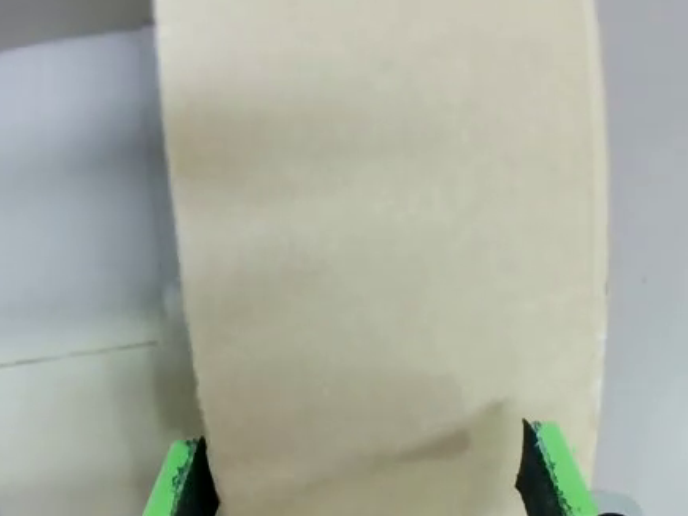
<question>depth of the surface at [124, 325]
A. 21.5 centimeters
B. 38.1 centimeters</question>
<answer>A</answer>
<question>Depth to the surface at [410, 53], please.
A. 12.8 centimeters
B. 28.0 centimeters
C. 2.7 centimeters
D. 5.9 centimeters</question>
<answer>A</answer>
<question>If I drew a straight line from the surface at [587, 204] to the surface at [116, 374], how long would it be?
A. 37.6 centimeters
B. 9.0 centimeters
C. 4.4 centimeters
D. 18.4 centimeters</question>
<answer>D</answer>
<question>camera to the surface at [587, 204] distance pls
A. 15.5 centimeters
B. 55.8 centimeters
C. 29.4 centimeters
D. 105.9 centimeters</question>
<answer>A</answer>
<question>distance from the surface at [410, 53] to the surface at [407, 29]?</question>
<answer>0.6 centimeters.</answer>
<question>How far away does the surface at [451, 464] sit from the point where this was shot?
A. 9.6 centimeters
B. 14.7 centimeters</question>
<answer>B</answer>
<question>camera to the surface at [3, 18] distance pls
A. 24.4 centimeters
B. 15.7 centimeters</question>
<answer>B</answer>
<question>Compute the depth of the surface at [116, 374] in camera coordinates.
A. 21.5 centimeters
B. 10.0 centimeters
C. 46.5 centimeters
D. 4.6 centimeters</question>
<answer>A</answer>
